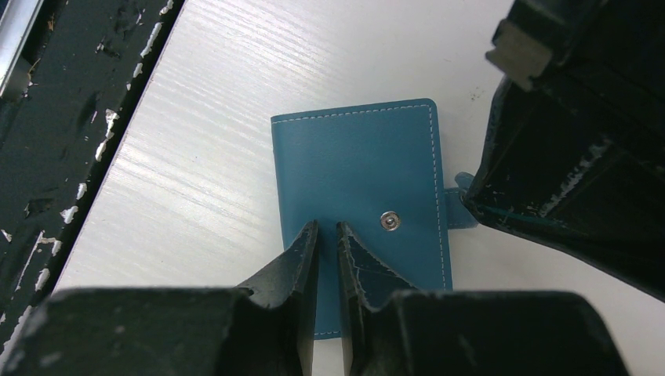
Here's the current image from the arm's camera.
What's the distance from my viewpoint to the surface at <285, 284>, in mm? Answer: The surface at <285, 284> lies at roughly 80mm from the camera.
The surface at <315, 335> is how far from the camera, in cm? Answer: The range from the camera to the surface at <315, 335> is 15.5cm.
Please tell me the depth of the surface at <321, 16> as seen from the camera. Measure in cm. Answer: In this image, the depth of the surface at <321, 16> is roughly 16.0cm.
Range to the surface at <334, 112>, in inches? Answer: Looking through the camera, the surface at <334, 112> is about 5.8in away.
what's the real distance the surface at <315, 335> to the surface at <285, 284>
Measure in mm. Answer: A string stretched from the surface at <315, 335> to the surface at <285, 284> would measure 87mm.
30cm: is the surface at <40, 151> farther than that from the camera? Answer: no
